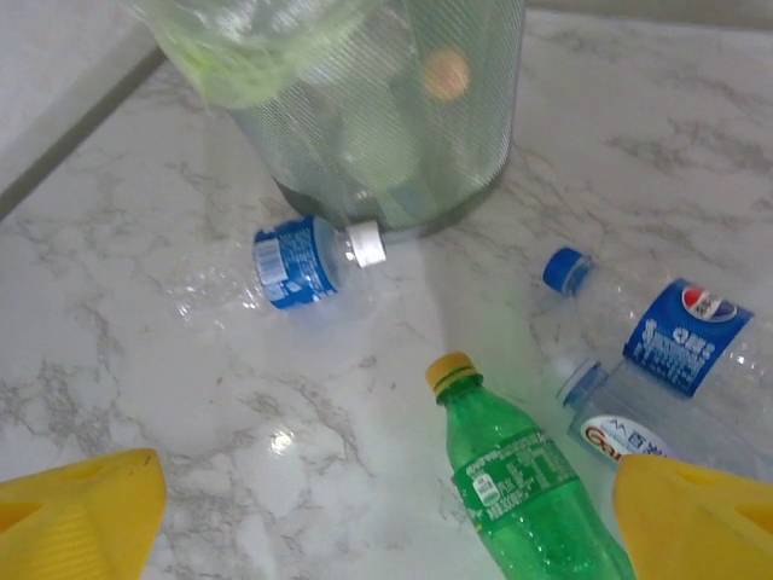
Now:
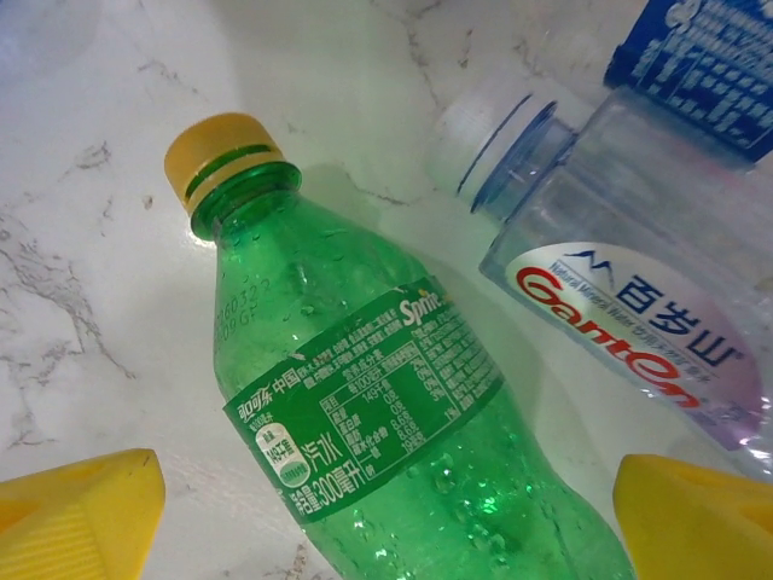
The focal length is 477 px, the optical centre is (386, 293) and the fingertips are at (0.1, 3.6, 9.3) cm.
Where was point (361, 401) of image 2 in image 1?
[523, 466]
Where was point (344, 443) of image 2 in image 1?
[516, 482]
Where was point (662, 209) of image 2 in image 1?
[645, 407]
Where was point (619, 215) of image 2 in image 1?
[626, 407]
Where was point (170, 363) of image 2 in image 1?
[395, 470]
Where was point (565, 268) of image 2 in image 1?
[606, 427]
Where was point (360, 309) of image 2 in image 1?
[522, 431]
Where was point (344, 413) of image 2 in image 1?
[516, 470]
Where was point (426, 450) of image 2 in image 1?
[550, 489]
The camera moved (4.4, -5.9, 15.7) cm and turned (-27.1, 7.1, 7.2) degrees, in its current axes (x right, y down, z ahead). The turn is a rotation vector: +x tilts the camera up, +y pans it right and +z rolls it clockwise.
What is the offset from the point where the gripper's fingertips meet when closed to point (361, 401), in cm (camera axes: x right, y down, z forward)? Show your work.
In image 1: (523, 466)
Lens distortion: small
Without the rotation = (523, 466) rotated by (27.1, -7.1, -7.2) degrees = (461, 218)
Shift in y = 218 - 401 = -183 px
Pixels from centre = 218 - 293 = -75 px
Depth = (focal length · move down - pixels from centre · move ahead) / shift = (477 · (-5.9) - (-75) · 15.7) / (-183) = (-2814.3 - (-1177.5)) / (-183) = -1636.8 / (-183) = 8.9 cm
Right of the camera = (x - centre x) · depth / focal length = (361 - 386) · 8.9 / 477 = -0.5 cm
Down from the camera = (y - centre y) · depth / focal length = (401 - 293) · 8.9 / 477 = 2.0 cm
Offset = (right, down, depth) - fingertips = (-0.5, 2.0, 8.9) - (0.1, 3.6, 9.3) = (-0.6, -1.6, -0.4) cm
Between the fingers? maybe
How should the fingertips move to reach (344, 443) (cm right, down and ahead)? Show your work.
In image 1: (516, 482)
Lens distortion: small
Without the rotation = (516, 482) rotated by (27.1, -7.1, -7.2) degrees = (455, 233)
Shift in y = 233 - 443 = -210 px
Pixels from centre = 233 - 293 = -60 px
Depth = (focal length · move down - pixels from centre · move ahead) / shift = (477 · (-5.9) - (-60) · 15.7) / (-210) = (-2814.3 - (-942)) / (-210) = -1872.3 / (-210) = 8.9 cm
Right of the camera = (x - centre x) · depth / focal length = (344 - 386) · 8.9 / 477 = -0.8 cm
Down from the camera = (y - centre y) · depth / focal length = (443 - 293) · 8.9 / 477 = 2.8 cm
Offset = (right, down, depth) - fingertips = (-0.8, 2.8, 8.9) - (0.1, 3.6, 9.3) = (-0.9, -0.8, -0.4) cm
Between the fingers? yes
